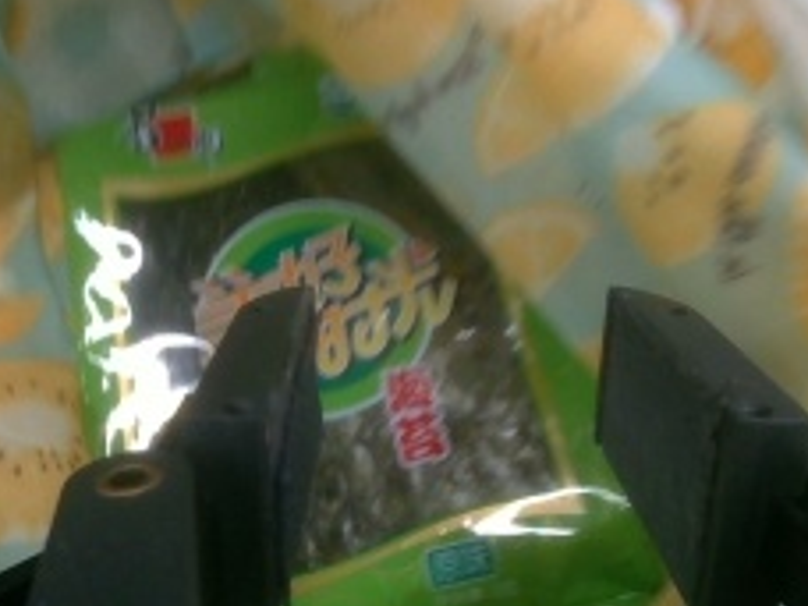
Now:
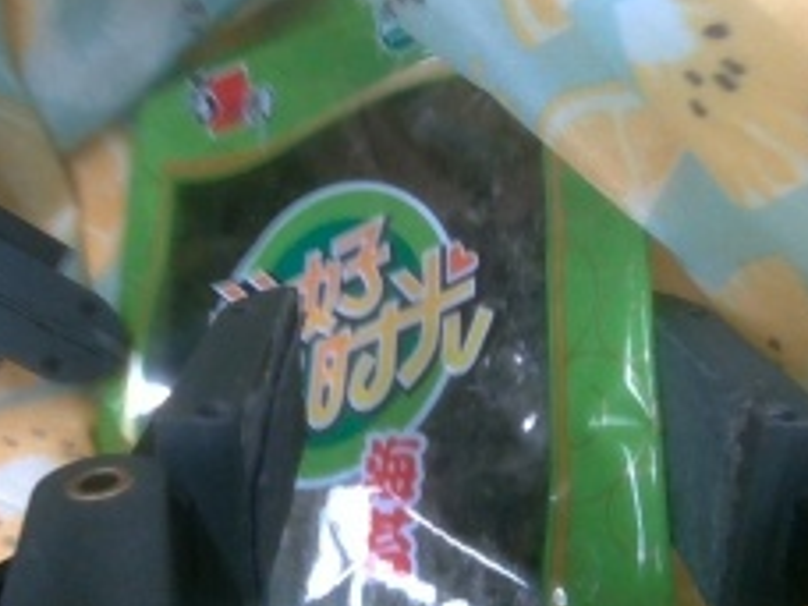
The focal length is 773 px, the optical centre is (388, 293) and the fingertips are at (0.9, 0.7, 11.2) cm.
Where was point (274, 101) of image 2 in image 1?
[222, 139]
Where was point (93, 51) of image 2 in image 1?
[86, 69]
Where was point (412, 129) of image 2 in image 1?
[358, 165]
